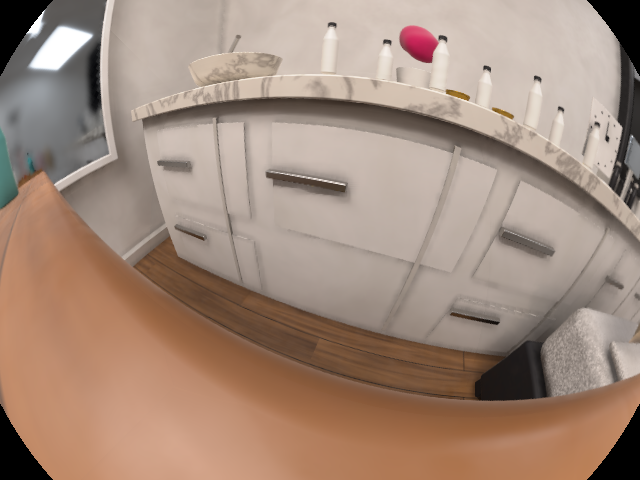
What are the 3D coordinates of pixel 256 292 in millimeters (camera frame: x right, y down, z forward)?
(-317, 262, 1028)

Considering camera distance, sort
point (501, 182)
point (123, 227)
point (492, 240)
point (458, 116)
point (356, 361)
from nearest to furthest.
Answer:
point (458, 116), point (501, 182), point (492, 240), point (356, 361), point (123, 227)

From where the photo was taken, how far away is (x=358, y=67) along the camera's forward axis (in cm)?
102.8

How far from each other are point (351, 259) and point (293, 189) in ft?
0.956

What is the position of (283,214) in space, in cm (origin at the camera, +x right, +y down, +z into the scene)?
(-11.8, -8.2, 68.7)

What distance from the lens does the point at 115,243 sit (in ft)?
3.045

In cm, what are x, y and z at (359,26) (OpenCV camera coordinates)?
(24.3, -131.3, 85.2)

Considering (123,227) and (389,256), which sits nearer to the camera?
(389,256)

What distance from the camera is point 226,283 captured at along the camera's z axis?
1053mm

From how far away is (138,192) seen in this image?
1.028 metres

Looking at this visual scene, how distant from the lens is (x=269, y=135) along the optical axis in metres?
0.556

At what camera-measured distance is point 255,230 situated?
0.785 metres

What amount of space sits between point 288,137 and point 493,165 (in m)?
0.539

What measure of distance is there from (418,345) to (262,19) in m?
2.245

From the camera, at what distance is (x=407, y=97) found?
35.3cm

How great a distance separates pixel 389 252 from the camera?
2.064 ft

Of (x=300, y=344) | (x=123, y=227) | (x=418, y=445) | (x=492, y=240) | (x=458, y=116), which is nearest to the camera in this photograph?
(x=418, y=445)

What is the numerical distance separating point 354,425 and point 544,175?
688 millimetres

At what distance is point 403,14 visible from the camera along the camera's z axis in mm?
713

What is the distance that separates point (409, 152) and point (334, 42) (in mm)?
531

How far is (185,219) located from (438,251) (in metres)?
1.065

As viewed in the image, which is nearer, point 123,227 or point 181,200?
point 181,200

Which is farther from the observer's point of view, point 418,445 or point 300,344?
point 300,344
